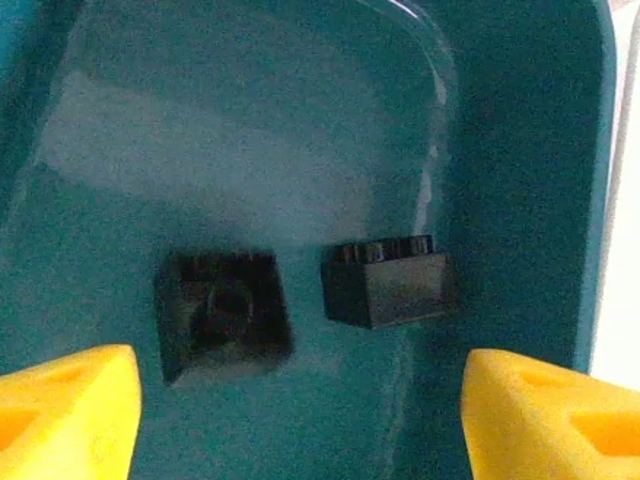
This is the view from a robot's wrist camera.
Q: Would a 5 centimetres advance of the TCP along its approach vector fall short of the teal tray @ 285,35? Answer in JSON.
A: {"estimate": true}
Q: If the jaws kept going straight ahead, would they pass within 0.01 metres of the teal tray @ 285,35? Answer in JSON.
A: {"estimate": false}
